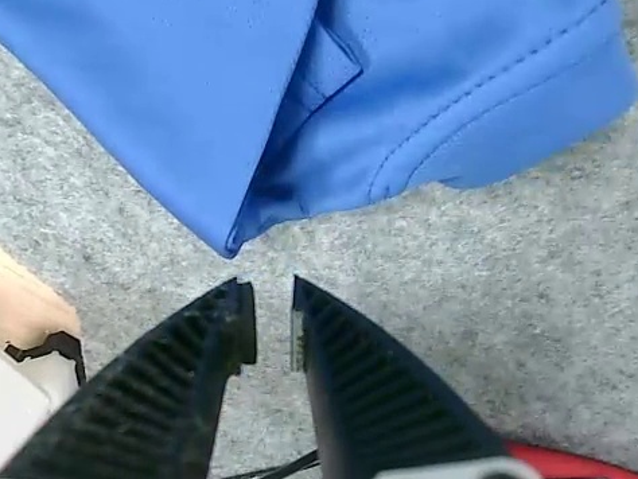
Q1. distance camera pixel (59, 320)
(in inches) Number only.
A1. 9.8

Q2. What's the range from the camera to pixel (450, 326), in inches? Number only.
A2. 8.8

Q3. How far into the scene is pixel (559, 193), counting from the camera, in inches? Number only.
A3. 7.2

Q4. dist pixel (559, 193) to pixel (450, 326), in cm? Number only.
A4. 6.4

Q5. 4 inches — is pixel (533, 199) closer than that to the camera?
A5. no

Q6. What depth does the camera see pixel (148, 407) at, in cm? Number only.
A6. 9.5

